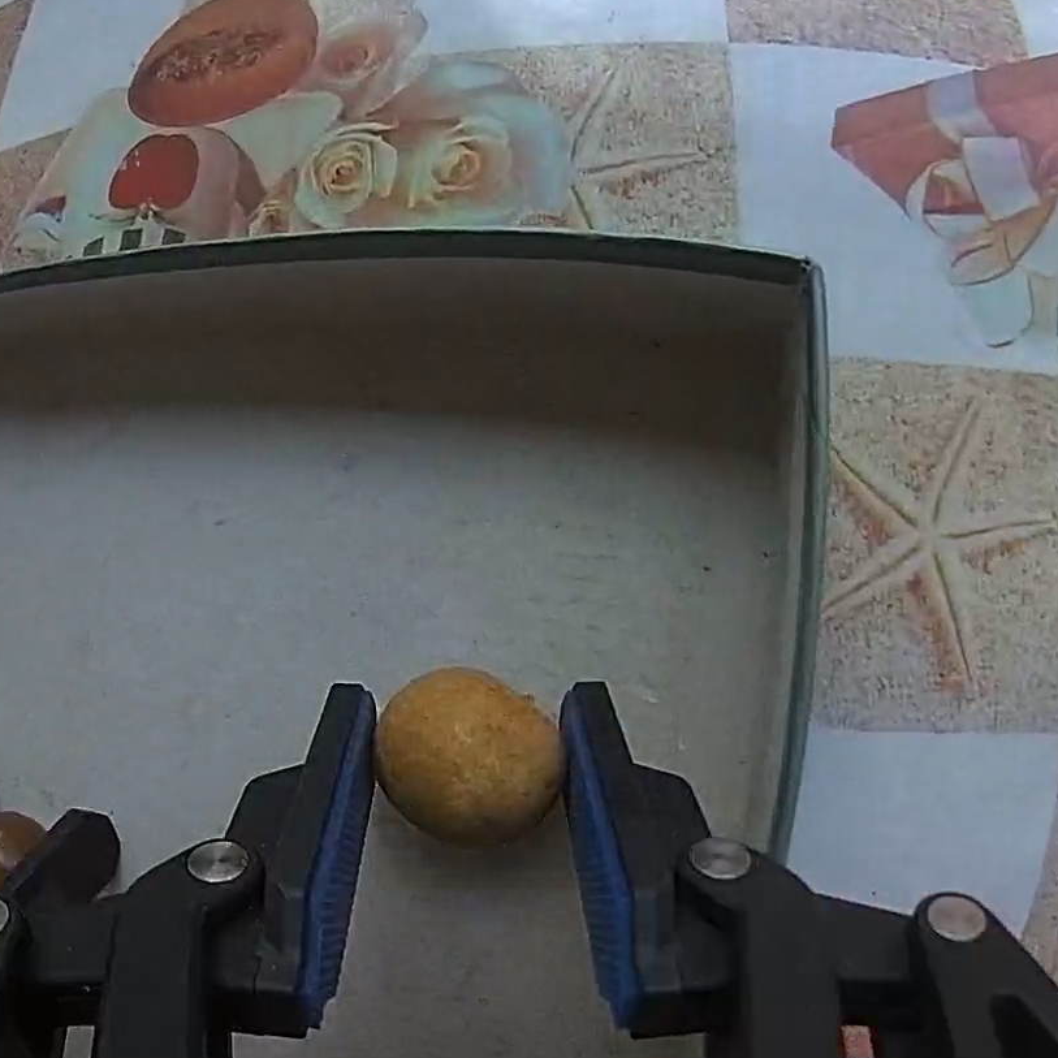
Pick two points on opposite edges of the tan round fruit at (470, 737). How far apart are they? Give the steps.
Real span ≈ 2.6 cm
Edge pixels: (470, 669), (470, 846)
Span in pixels = 846 − 669 = 177 px
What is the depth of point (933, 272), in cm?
11.9
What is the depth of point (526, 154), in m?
0.141
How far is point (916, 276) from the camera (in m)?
0.120
